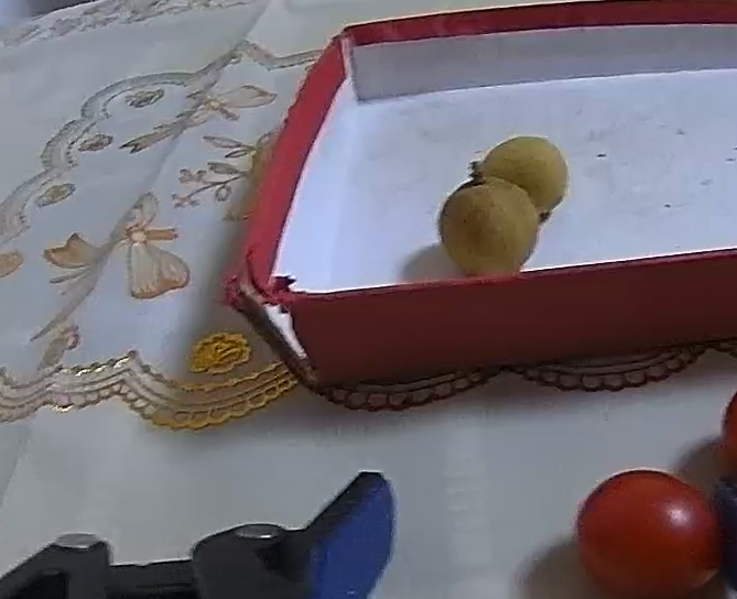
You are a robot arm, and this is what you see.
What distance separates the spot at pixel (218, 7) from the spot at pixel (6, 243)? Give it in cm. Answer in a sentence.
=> The distance is about 30.4 cm.
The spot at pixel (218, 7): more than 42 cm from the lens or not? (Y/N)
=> Y
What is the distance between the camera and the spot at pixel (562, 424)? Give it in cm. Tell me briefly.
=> Roughly 18.5 cm from the viewpoint.
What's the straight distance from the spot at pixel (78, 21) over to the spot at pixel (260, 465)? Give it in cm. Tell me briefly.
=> Close to 53.7 cm.
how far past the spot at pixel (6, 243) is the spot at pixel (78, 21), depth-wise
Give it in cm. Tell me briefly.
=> By about 30.2 cm.
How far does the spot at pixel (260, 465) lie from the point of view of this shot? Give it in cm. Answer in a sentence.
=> I'd say 19.2 cm.
